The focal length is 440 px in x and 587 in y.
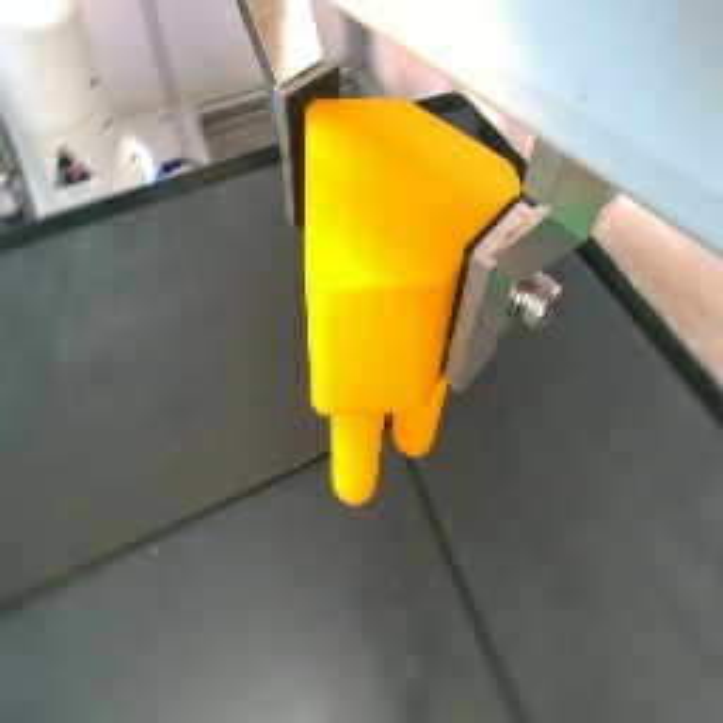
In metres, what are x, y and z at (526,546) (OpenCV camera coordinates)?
(0.135, 0.106, 0.343)

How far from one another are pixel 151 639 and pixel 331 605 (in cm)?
15.1

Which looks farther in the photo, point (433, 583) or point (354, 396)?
point (433, 583)

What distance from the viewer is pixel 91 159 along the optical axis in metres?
0.479

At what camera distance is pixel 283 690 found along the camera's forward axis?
0.345 m

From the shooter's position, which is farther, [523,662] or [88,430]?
[88,430]

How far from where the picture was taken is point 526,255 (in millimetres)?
99

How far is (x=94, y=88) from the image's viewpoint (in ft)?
1.519

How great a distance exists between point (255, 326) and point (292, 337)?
0.034 metres

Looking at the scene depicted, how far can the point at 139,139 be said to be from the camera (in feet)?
2.257

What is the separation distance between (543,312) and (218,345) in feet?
1.094

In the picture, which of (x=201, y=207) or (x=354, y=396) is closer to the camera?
(x=354, y=396)

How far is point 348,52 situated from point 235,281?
61.6 cm

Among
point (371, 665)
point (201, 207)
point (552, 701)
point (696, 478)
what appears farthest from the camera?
point (201, 207)

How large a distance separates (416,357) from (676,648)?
0.280 meters

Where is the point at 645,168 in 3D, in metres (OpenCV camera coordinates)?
(0.044, -0.022, 0.065)

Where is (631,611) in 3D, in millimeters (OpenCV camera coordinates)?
(186, 124, 293)

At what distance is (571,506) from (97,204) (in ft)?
1.371

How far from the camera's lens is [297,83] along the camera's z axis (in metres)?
0.134

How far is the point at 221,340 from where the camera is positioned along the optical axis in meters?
0.392

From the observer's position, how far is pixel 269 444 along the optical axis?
0.416m

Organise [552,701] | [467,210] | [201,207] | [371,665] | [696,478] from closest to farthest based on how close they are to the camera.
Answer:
[467,210], [696,478], [552,701], [371,665], [201,207]

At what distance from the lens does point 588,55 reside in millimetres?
64
